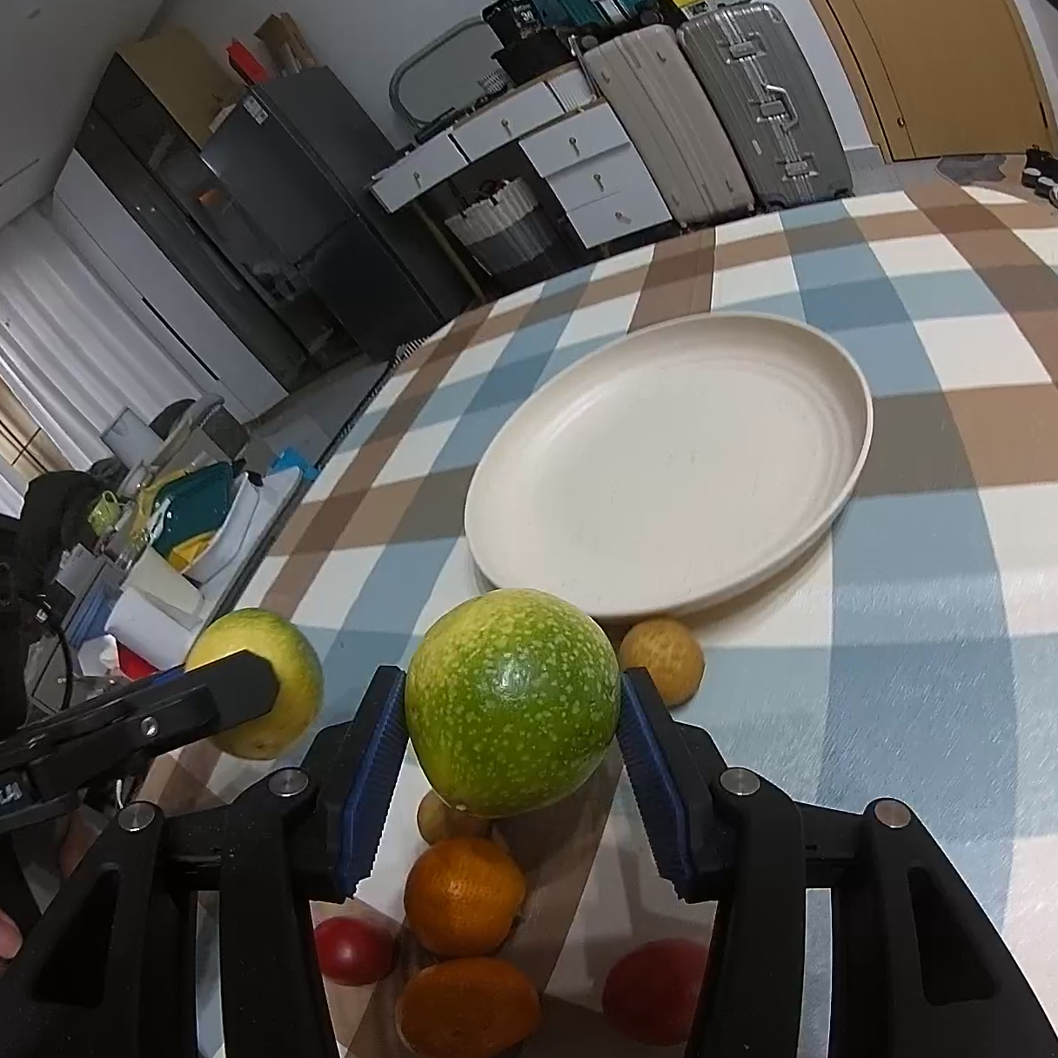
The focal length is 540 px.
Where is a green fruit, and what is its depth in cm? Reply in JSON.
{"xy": [512, 699], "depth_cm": 9.6}
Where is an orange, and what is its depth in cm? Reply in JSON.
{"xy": [465, 892], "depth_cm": 12.8}
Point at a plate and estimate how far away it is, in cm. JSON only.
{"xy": [701, 448], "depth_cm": 23.9}
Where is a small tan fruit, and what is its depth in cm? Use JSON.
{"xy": [662, 645], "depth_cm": 16.0}
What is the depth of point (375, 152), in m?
1.796
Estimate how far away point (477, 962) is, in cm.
11.6
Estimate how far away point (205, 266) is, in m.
2.271
